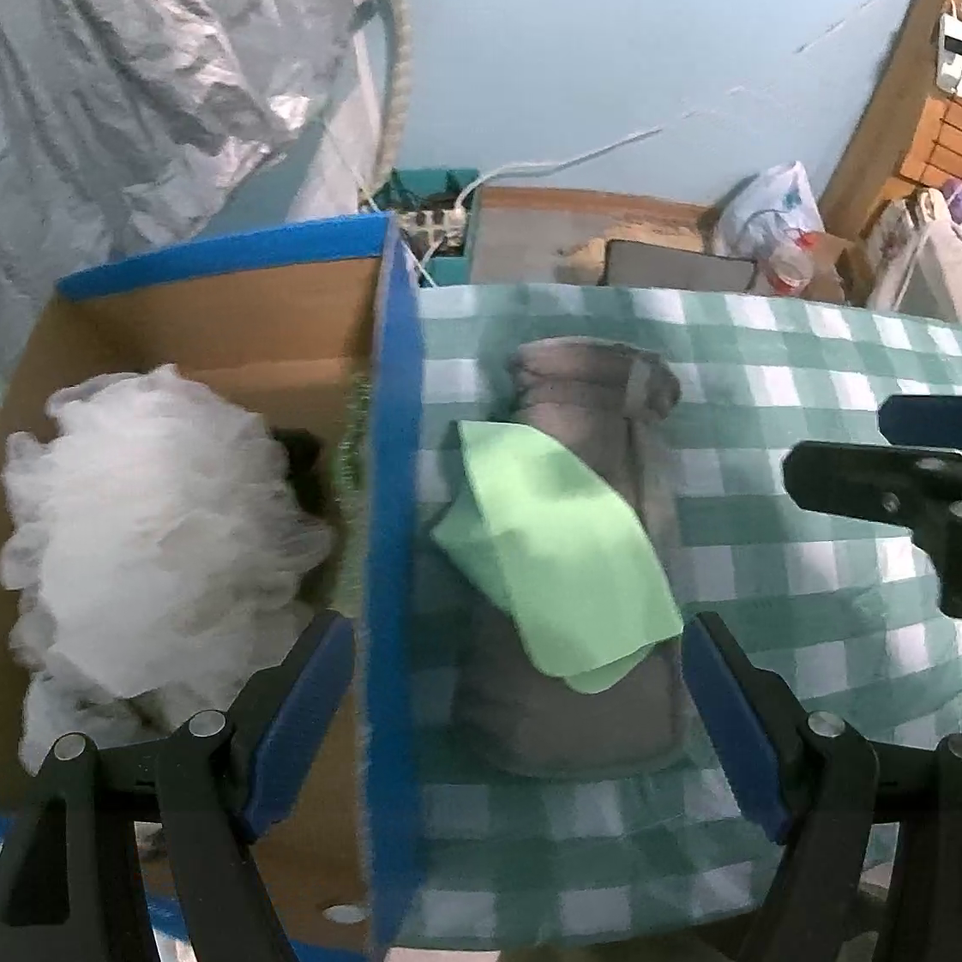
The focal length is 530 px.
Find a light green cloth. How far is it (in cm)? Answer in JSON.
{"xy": [553, 547], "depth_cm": 21.9}
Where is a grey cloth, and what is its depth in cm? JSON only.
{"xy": [601, 396], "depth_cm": 23.7}
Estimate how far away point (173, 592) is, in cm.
15.5
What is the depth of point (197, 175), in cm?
36.2
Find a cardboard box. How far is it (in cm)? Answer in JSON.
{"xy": [277, 318], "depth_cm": 26.5}
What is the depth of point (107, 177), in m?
0.287
